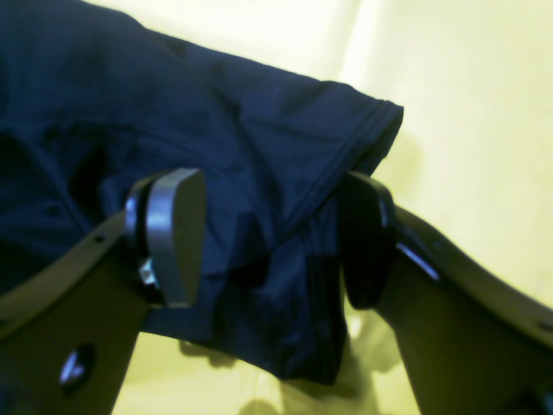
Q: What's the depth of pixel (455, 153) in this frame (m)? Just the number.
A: 0.240
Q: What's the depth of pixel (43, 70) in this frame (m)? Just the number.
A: 0.180
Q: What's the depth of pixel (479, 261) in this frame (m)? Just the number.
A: 0.242
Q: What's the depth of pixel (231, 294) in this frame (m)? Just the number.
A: 0.186
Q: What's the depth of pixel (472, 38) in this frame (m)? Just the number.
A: 0.240
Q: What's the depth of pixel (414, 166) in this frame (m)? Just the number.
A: 0.239
